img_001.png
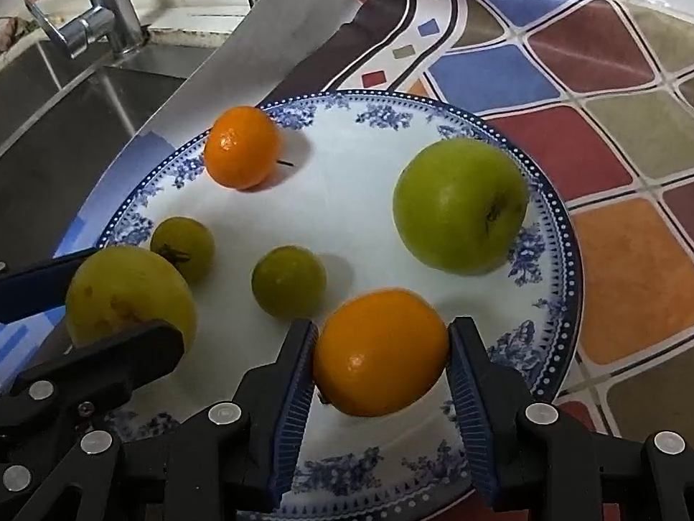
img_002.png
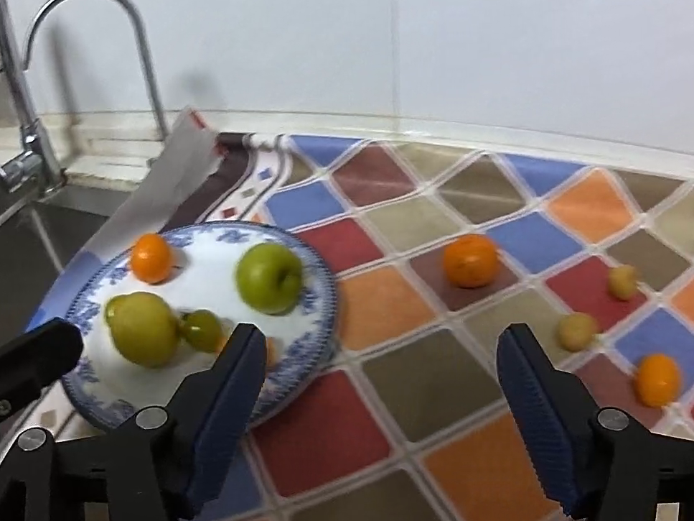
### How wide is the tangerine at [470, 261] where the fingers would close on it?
43 millimetres

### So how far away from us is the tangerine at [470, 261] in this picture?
309 millimetres

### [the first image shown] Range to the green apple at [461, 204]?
144 millimetres

